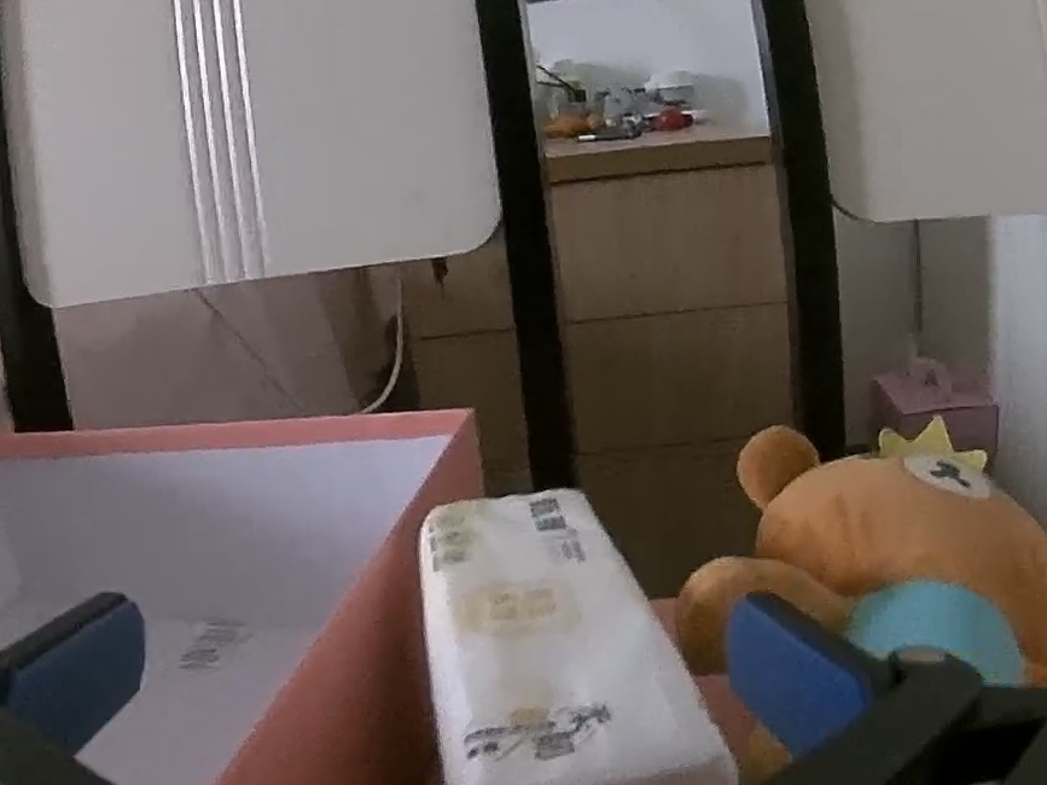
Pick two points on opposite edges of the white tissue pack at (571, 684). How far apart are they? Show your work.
True span ≈ 5.7 cm
Endpoints: (434, 702), (687, 669)
Span in pixels = √((687 − 434)² + (702 − 669)²) = 255 px
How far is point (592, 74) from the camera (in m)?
1.219
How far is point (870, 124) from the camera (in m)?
0.374
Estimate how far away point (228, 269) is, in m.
0.476
